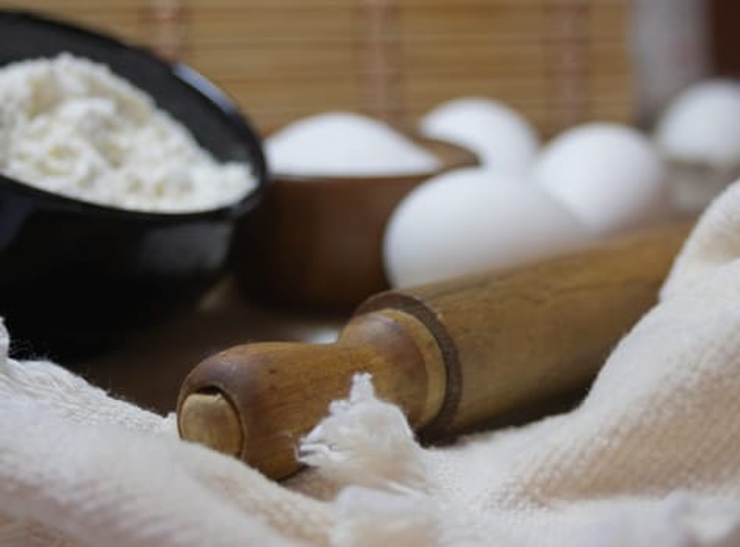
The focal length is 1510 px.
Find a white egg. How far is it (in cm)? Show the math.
Location: (474, 227)
Edge pixels: (384, 241), (570, 214)
Span in pixels = √((570 - 384)² + (241 - 214)²) = 188 px
Actual span ≈ 6.1 cm
Distance = focal length · actual span / span in pixels = 1510 · 6.1 / 188 = 49.0 cm
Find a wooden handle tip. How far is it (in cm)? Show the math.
Location: (211, 422)
Edge pixels: (183, 400), (241, 447)
Span in pixels = √((241 - 183)² + (447 - 400)²) = 75 px
Actual span ≈ 1.7 cm
Distance = focal length · actual span / span in pixels = 1510 · 1.7 / 75 = 34.2 cm
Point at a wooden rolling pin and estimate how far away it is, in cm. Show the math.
Location: (432, 353)
Edge pixels: (179, 424), (662, 278)
Span in pixels = √((662 - 179)² + (424 - 278)²) = 505 px
Actual span ≈ 13.2 cm
Distance = focal length · actual span / span in pixels = 1510 · 13.2 / 505 = 39.5 cm
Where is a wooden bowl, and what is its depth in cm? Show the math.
Location: (326, 235)
Edge pixels: (241, 285), (466, 150)
Span in pixels = √((466 - 241)² + (285 - 150)²) = 262 px
Actual span ≈ 8.9 cm
Distance = focal length · actual span / span in pixels = 1510 · 8.9 / 262 = 51.3 cm
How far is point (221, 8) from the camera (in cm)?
68.0
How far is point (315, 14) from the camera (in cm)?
70.3
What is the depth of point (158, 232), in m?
0.44
